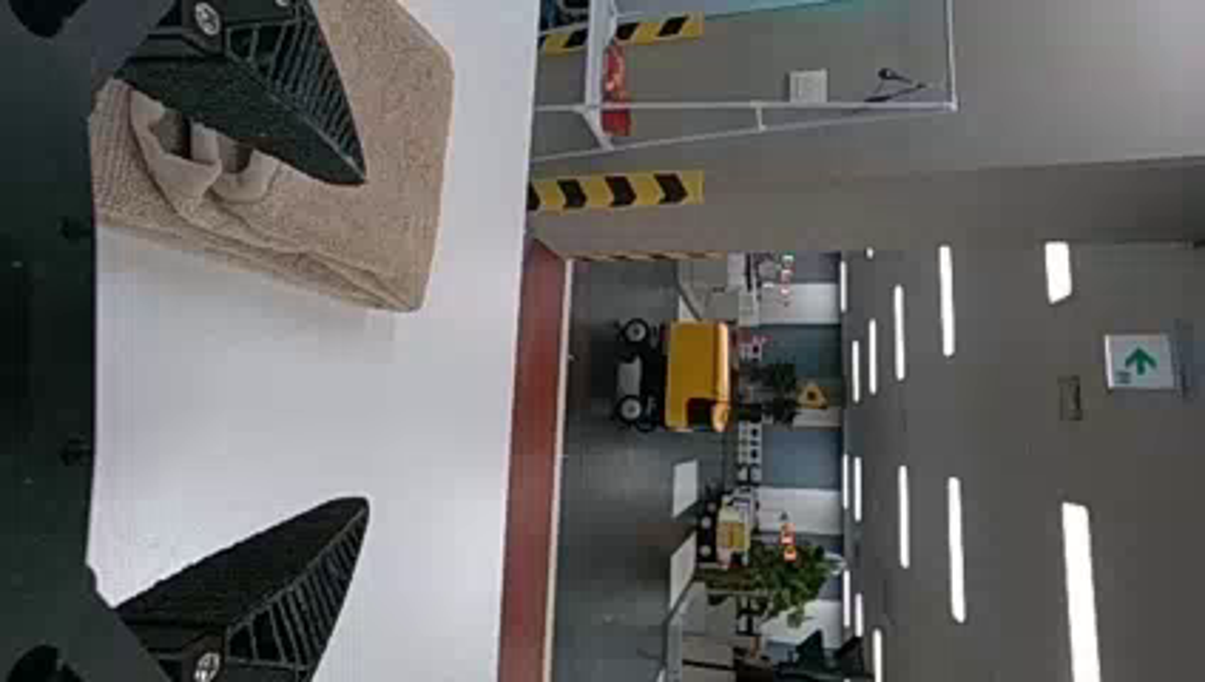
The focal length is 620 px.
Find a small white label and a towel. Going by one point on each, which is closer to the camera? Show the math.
Small white label: at (1141, 365), depth ≈ 255.8 cm
Towel: at (203, 194), depth ≈ 24.7 cm
Comparison: 24.7 < 255.8
Answer: towel
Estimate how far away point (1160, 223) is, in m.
2.275
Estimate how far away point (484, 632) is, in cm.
55.8
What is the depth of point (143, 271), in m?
0.253
